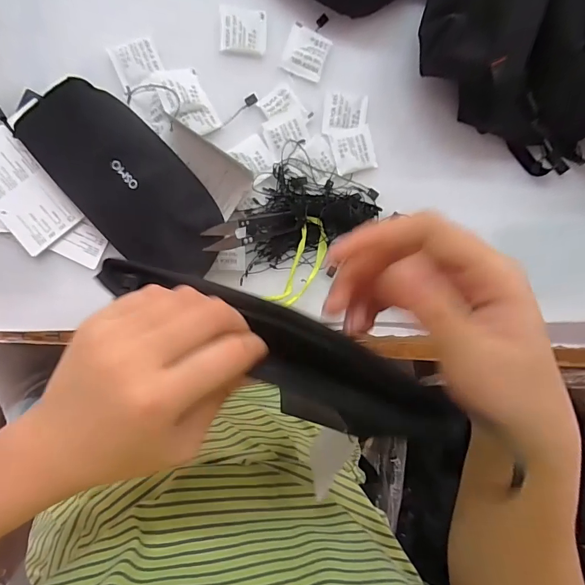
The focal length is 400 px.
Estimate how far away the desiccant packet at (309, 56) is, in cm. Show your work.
Edges: (313, 30), (297, 77)
True size ≈ 4.5 cm
Size in the image = √((313 − 297)² + (77 − 30)²) = 50 px
Depth = focal length × true size ÷ size in the image = 400 × 4.5 ÷ 50 = 36.0 cm
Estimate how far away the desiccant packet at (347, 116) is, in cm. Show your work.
Edges: (323, 113), (366, 113)
True size ≈ 4.0 cm
Size in the image = 366 − 323 = 43 px
Depth = focal length × true size ÷ size in the image = 400 × 4.0 ÷ 43 = 37.2 cm
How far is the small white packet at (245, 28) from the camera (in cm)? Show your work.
Edges: (243, 8), (243, 55)
True size ≈ 4.2 cm
Size in the image = 55 − 8 = 47 px
Depth = focal length × true size ÷ size in the image = 400 × 4.2 ÷ 47 = 35.7 cm
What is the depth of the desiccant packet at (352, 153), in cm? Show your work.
Edges: (346, 128), (358, 172)
True size ≈ 4.2 cm
Size in the image = √((358 − 346)² + (172 − 128)²) = 46 px
Depth = focal length × true size ÷ size in the image = 400 × 4.2 ÷ 46 = 36.5 cm
